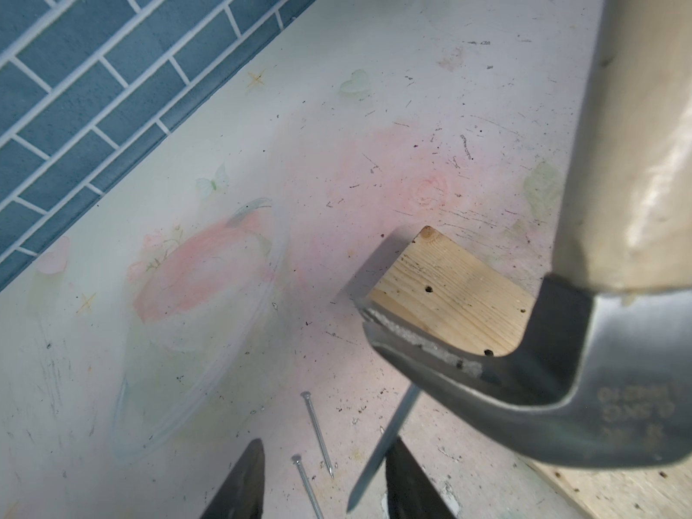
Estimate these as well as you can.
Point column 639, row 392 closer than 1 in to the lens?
Nope.
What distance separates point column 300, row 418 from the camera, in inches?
I'd say 8.9 in.
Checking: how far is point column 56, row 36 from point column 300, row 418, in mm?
Just about 407 mm.
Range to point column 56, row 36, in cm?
Roughly 27.3 cm.
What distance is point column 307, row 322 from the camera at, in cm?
Roughly 25.4 cm.
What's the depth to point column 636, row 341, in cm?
Roughly 6.6 cm.
